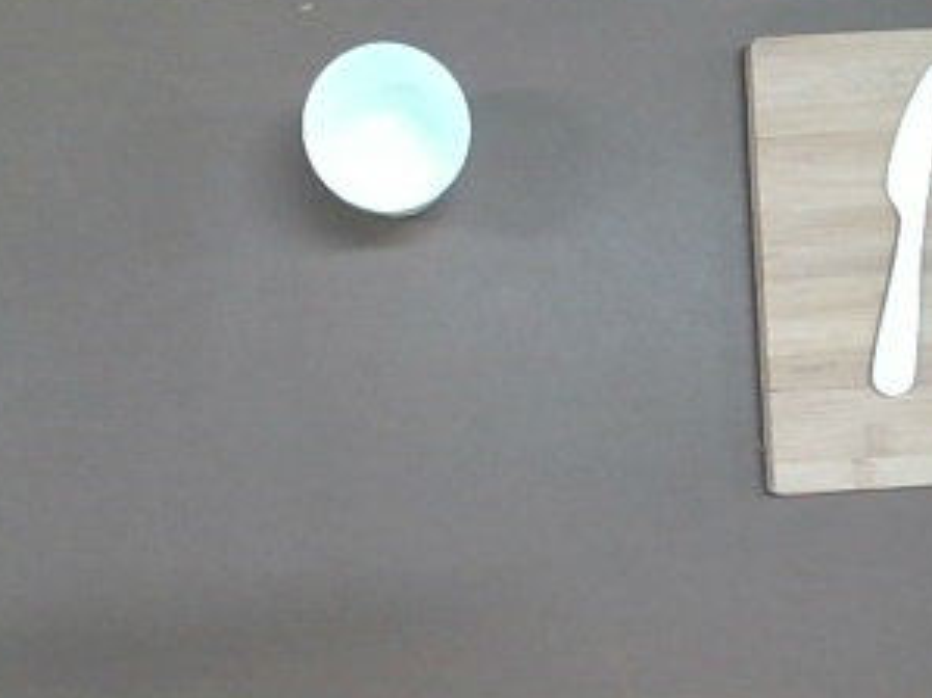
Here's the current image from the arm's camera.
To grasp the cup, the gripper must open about 0.077 meters.
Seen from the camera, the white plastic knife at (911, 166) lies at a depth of 0.631 meters.
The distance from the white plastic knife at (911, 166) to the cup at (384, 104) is 0.276 meters.
